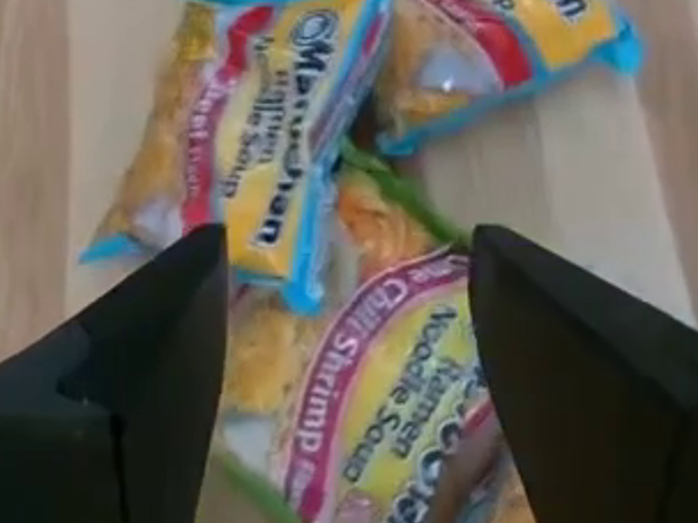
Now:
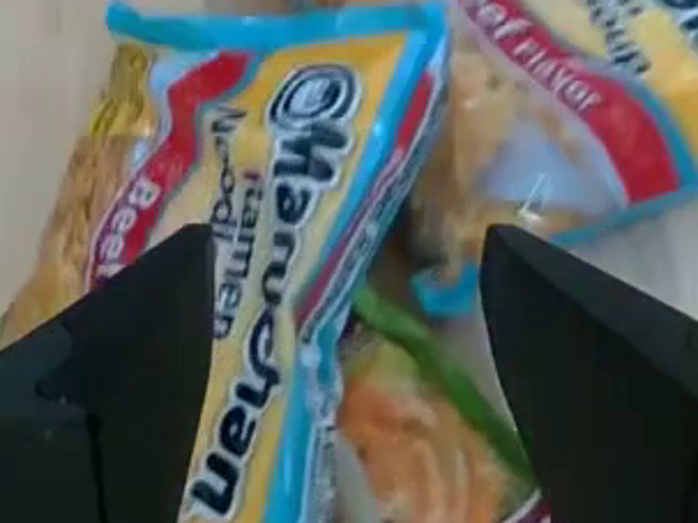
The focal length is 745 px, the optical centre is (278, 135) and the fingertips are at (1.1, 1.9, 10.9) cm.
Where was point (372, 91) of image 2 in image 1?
[347, 23]
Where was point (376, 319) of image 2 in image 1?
[354, 160]
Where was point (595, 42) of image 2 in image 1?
out of view
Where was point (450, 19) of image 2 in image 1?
out of view
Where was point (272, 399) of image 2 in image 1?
[297, 185]
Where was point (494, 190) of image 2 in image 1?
[422, 81]
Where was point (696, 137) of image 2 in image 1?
[543, 48]
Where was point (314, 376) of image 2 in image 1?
[320, 178]
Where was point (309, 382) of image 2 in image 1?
[317, 180]
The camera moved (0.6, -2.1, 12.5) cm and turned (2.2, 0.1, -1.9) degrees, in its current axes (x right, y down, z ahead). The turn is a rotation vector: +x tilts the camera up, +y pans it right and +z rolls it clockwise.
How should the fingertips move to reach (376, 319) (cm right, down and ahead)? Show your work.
Match in image 1: (354, 160)
Lens distortion: small
With the camera's turn undone = (354, 160) rotated by (-2.2, -0.1, 1.9) degrees = (351, 191)
Shift in y = 191 - 319 = -128 px
Pixels from centre = 191 - 135 = 56 px
Depth = (focal length · move down - pixels from centre · move ahead) / shift = (745 · (-2.1) - 56 · 12.5) / (-128) = (-1564.5 - 700) / (-128) = -2264.5 / (-128) = 17.7 cm
Right of the camera = (x - centre x) · depth / focal length = (376 - 278) · 17.7 / 745 = 2.3 cm
Down from the camera = (y - centre y) · depth / focal length = (319 - 135) · 17.7 / 745 = 4.4 cm
From the fingertips = (right, down, depth) - fingertips = (2.3, 4.4, 17.7) - (1.1, 1.9, 10.9) = (1.2, 2.5, 6.8) cm
Between the fingers? no
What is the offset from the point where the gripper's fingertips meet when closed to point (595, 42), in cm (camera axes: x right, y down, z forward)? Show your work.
Match in image 1: out of view, so can't triangulate
Depth ≈ 18.8 cm
Right of the camera = (x - centre x) · depth / focal length = (595 - 278) · 18.8 / 745 = 8.0 cm
Down from the camera = (y - centre y) · depth / focal length = (42 - 135) · 18.8 / 745 = -2.3 cm
From the fingertips = (right, down, depth) - fingertips = (8.0, -2.3, 18.8) - (1.1, 1.9, 10.9) = (6.9, -4.2, 7.9) cm
Between the fingers? no
